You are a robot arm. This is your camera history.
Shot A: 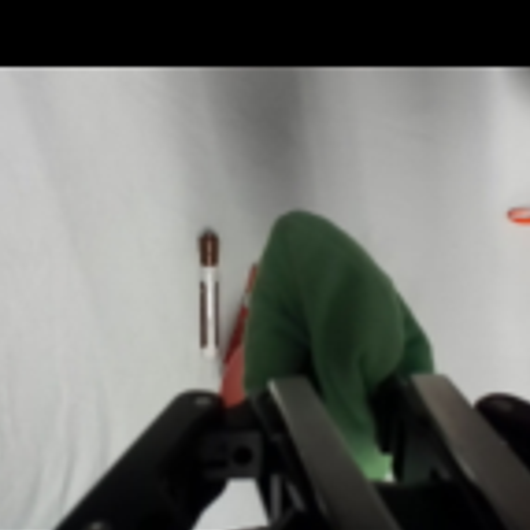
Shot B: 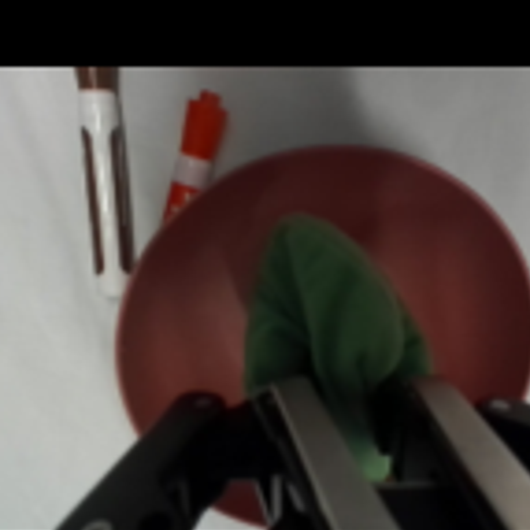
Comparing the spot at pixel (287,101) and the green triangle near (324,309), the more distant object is the spot at pixel (287,101).
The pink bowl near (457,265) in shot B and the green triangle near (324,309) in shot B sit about 104 millimetres from each other.
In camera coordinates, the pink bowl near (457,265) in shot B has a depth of 204 millimetres.
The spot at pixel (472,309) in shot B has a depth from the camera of 209 millimetres.
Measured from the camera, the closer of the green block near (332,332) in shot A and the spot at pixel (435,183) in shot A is the green block near (332,332) in shot A.
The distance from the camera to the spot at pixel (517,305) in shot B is 190 millimetres.
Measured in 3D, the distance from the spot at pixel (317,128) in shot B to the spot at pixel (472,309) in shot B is 112 millimetres.
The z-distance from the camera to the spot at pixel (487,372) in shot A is 461 millimetres.
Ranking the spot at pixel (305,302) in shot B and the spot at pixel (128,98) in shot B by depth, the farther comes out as the spot at pixel (128,98) in shot B.
